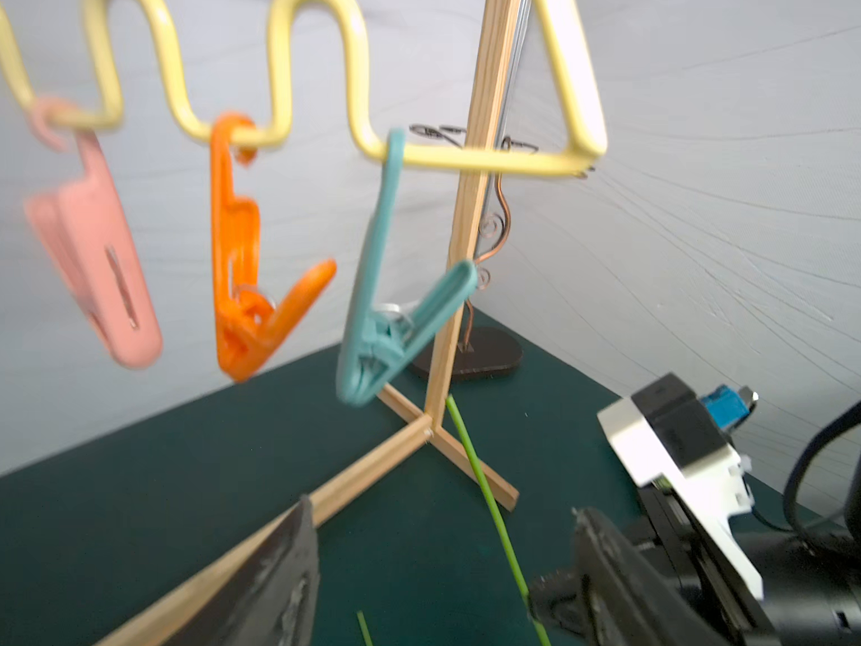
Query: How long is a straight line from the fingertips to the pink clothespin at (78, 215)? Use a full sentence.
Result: The gap from the gripper tips to the pink clothespin at (78, 215) is around 13.1cm.
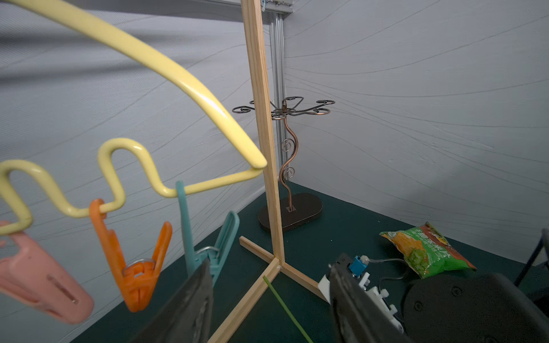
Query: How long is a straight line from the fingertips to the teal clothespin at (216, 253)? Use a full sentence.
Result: The gap from the gripper tips to the teal clothespin at (216, 253) is around 5.8cm.
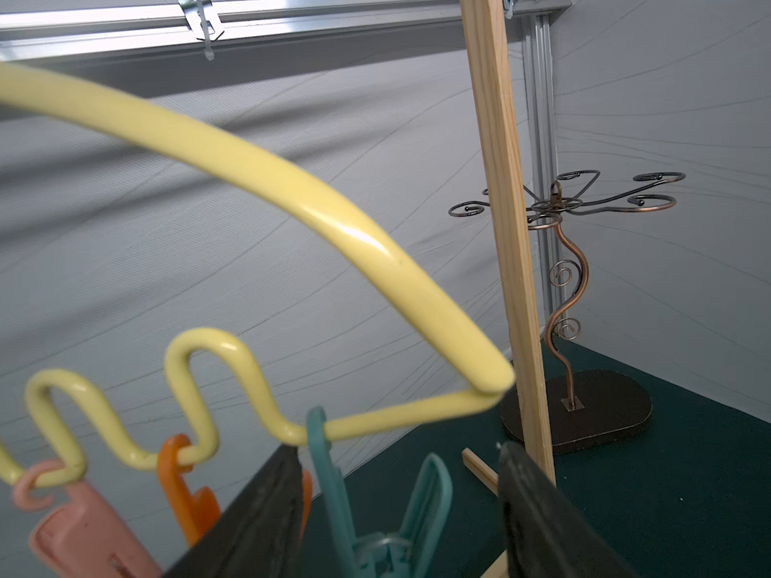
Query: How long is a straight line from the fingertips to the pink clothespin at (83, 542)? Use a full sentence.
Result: The gap from the gripper tips to the pink clothespin at (83, 542) is around 11.9cm.
